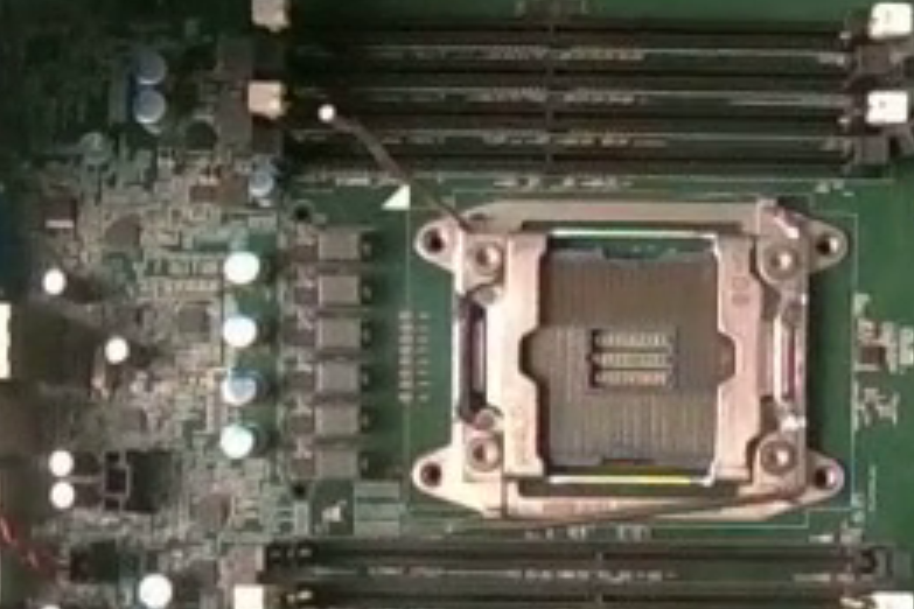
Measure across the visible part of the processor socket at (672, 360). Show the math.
Physical size ≈ 8.3 cm
Opposite edges: (457, 360), (803, 360)
Size in the image = 803 − 457 = 346 px
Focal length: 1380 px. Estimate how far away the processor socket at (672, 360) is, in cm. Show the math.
Depth = focal length × physical size ÷ size in the image = 1380 × 8.3 ÷ 346 = 33.1 cm
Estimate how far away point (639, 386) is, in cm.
33.4
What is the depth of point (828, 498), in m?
0.337
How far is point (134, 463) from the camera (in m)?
0.328
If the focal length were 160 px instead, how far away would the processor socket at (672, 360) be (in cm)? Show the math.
Depth = focal length × physical size ÷ size in the image = 160 × 8.3 ÷ 346 = 3.8 cm
